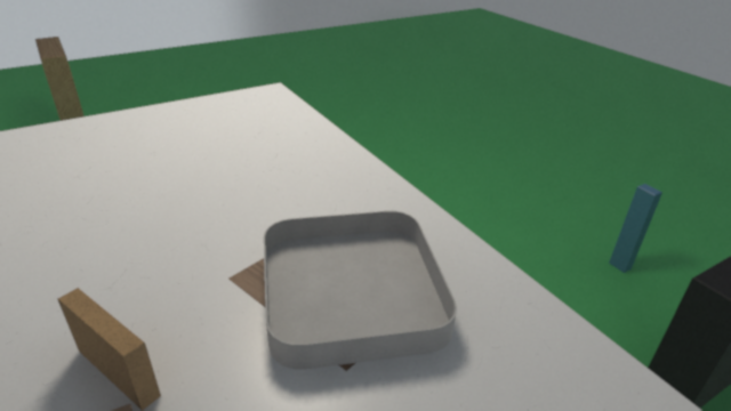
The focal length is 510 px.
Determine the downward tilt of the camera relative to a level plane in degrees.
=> 33 degrees
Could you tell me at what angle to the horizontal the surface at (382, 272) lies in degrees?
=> 0 degrees
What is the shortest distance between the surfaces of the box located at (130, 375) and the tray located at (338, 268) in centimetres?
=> 15 cm
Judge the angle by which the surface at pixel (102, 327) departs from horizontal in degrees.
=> 1 degree
